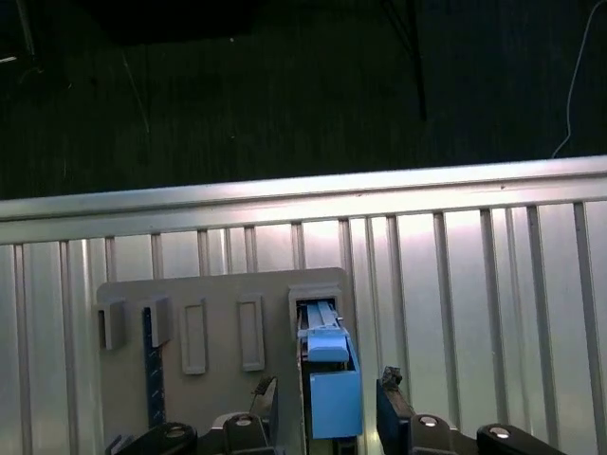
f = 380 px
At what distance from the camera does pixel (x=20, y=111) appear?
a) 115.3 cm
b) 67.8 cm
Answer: a
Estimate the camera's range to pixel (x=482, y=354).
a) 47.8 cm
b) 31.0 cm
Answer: b
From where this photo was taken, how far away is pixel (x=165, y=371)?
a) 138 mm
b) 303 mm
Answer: b
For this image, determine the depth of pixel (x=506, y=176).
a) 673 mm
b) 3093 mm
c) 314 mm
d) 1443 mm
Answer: c
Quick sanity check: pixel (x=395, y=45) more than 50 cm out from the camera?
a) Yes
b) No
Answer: a
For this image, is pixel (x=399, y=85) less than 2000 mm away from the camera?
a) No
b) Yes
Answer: b
